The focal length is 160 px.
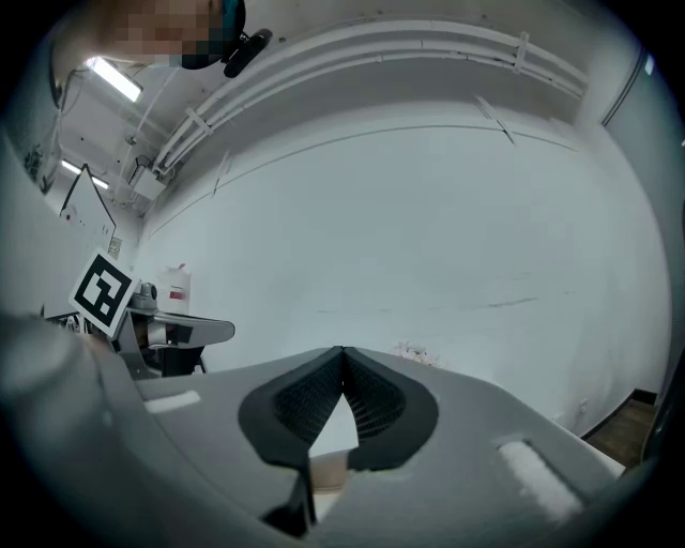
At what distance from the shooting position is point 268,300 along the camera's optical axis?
783 millimetres

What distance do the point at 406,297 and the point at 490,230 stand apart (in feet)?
1.583

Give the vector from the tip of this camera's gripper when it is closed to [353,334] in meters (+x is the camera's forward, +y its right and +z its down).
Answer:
(0.528, 0.050, 0.205)

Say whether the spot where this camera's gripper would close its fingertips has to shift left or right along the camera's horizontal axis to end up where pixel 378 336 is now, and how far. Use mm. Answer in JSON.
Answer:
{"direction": "right", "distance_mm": 146}

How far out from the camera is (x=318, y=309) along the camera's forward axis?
69.8cm

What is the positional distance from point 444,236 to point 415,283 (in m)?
0.238

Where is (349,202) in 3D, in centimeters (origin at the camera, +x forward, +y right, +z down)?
(75.7, 3.1, -33.7)

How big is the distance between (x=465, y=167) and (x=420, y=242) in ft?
1.661

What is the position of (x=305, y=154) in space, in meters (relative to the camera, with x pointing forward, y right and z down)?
(0.922, -0.249, -0.774)

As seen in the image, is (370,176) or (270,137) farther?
(270,137)

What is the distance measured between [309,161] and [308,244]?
0.580m

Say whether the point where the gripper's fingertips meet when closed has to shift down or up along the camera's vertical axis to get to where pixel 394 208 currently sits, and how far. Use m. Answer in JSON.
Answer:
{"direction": "up", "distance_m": 0.341}

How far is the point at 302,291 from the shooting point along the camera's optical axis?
73.6 centimetres

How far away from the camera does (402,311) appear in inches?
23.52

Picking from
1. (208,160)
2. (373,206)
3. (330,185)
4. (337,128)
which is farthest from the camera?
(208,160)

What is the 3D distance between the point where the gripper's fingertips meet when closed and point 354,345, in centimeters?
57.7

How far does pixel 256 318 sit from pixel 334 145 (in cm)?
112.9

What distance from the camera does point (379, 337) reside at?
23.76 inches

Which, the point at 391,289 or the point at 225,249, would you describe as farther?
the point at 225,249

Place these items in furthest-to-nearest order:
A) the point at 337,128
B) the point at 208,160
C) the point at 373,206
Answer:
the point at 208,160 > the point at 337,128 > the point at 373,206

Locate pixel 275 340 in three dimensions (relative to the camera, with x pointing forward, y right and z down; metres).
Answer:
(0.727, -0.333, 0.342)

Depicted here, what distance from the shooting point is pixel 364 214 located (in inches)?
28.50

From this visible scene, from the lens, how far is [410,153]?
719 mm

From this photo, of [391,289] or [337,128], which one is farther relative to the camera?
[337,128]

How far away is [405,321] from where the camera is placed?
1.929ft

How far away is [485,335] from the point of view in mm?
482

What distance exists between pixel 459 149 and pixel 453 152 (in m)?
0.055
